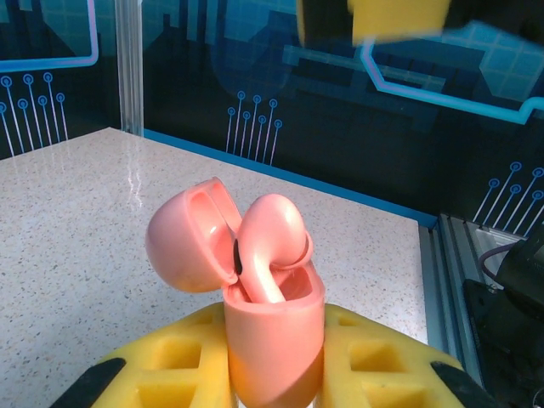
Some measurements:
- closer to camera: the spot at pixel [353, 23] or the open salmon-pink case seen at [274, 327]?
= open salmon-pink case seen at [274, 327]
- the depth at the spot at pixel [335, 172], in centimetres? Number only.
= 70.2
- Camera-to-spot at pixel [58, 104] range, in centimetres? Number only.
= 63.0
